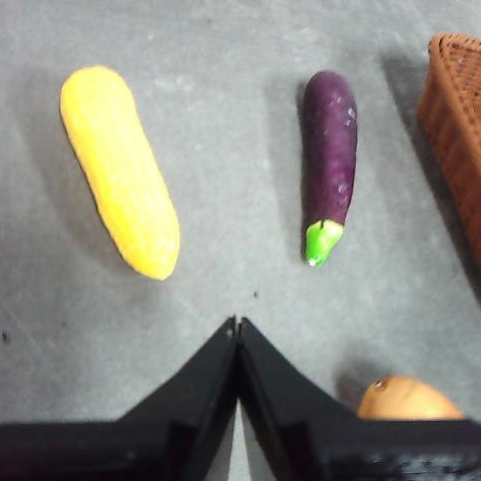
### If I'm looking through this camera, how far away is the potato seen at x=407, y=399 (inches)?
approx. 10.0 in

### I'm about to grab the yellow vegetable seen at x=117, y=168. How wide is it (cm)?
approx. 4.0 cm

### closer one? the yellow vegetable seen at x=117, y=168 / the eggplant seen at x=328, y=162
the yellow vegetable

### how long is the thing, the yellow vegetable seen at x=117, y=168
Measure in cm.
approx. 13.7 cm

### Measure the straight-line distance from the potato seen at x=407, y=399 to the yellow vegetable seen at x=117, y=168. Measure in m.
approx. 0.206 m

